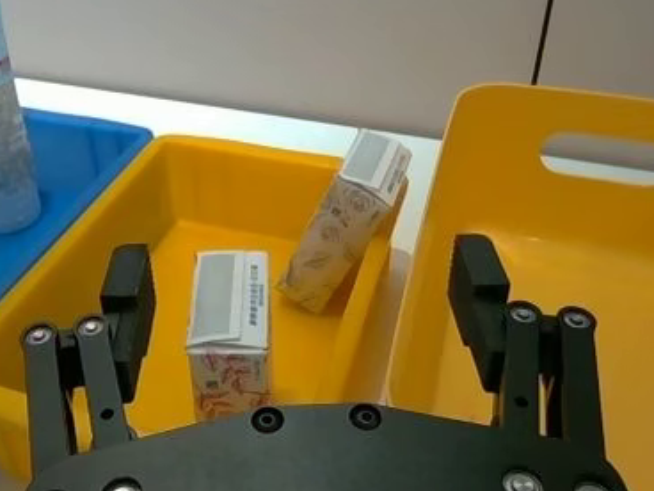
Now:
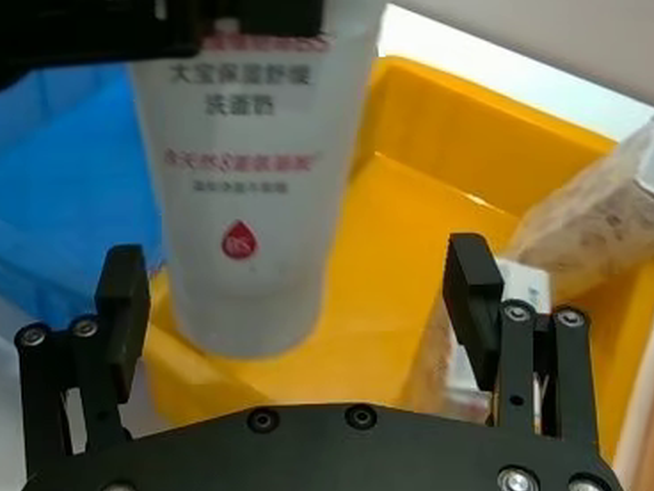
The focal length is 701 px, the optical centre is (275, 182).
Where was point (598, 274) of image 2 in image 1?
[344, 260]
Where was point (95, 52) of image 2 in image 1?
moved
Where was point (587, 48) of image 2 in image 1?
[340, 102]
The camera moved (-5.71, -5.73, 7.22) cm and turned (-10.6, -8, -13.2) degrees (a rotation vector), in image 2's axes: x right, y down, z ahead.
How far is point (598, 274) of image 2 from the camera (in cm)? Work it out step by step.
Same point in image 1: (344, 260)
Lens distortion: small
Without the rotation = (344, 260) rotated by (10.6, 8, 13.2) degrees = (438, 156)
Parallax in x = 438 − 598 = -160 px
Pixels from centre = 438 − 275 = 163 px
Depth = (focal length × move right − pixels from centre × move ahead) / parallax = (701 × (-5.71) − 163 × 7.22) / (-160) = (-4002.71 − 1176.86) / (-160) = -5179.57 / (-160) = 32.4 cm
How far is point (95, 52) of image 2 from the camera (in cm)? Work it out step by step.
Same point in image 1: it moved, so can't triangulate
Depth ≈ 12.7 cm
